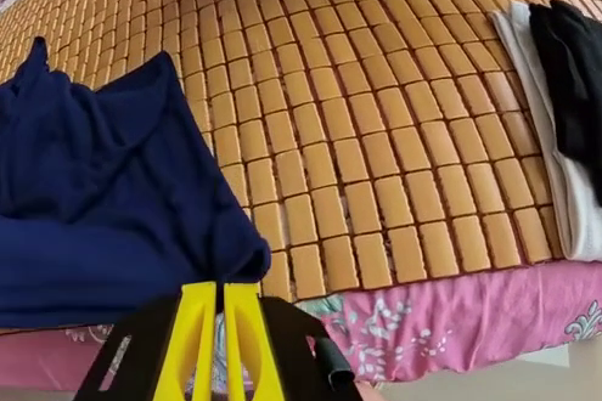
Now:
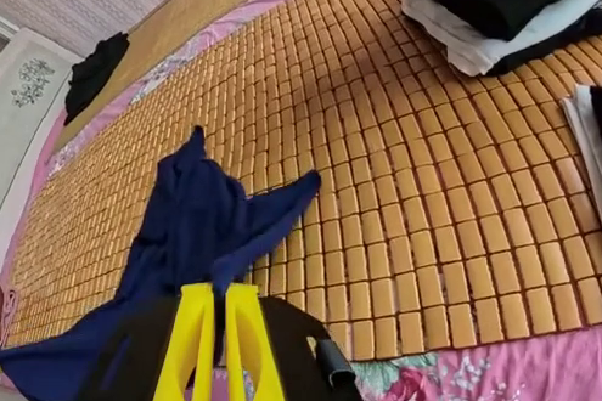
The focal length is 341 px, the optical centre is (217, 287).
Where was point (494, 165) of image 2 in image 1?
[409, 72]
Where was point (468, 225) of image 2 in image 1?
[377, 138]
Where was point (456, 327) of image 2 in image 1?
[366, 263]
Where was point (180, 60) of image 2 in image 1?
out of view
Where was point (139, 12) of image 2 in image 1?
out of view
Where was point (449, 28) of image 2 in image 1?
out of view
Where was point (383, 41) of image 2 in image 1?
out of view
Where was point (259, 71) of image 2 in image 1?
out of view
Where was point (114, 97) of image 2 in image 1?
out of view
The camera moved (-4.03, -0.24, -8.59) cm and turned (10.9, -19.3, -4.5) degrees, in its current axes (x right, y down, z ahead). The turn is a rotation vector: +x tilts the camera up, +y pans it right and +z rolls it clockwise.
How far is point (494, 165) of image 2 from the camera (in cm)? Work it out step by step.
In image 1: (409, 72)
Lens distortion: too large to triangulate
Estimated depth ≈ 29.7 cm
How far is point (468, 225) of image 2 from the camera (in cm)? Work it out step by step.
In image 1: (377, 138)
Lens distortion: too large to triangulate
Estimated depth ≈ 30.4 cm
